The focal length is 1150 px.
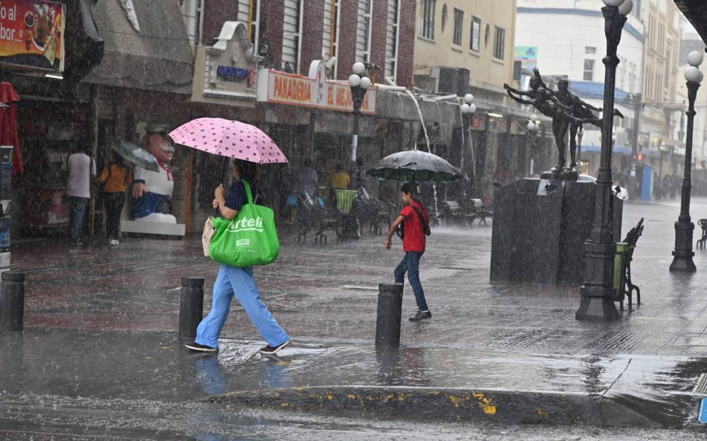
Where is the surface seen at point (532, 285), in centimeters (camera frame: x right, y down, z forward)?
(276, 101, 1778)

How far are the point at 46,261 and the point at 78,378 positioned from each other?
30.2ft

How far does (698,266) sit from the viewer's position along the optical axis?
2308 centimetres

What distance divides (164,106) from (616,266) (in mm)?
12404

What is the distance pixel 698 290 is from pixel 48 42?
35.9 ft

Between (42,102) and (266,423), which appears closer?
(266,423)

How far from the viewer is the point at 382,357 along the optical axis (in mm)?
10328

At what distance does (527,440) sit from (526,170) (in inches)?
1863

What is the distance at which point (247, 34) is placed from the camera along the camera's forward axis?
25.7 metres

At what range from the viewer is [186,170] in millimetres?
25109

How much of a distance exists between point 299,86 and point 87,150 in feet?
21.4

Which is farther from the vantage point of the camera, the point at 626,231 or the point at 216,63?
the point at 626,231

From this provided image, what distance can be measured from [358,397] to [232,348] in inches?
91.3

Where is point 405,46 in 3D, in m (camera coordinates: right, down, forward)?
(1.71, -5.75, 38.00)

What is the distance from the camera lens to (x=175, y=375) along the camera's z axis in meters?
9.41

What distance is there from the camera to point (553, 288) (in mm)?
17469

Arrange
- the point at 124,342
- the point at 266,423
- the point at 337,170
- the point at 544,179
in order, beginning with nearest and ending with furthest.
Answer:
1. the point at 266,423
2. the point at 124,342
3. the point at 544,179
4. the point at 337,170

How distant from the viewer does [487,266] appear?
69.7 feet

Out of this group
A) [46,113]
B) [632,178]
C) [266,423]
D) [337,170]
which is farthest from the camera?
[632,178]

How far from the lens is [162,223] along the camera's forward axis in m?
23.0

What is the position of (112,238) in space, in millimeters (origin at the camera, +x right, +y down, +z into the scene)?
(-4493, 330, 21500)

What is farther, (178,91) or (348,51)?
(348,51)

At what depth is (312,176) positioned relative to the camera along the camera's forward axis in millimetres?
28844
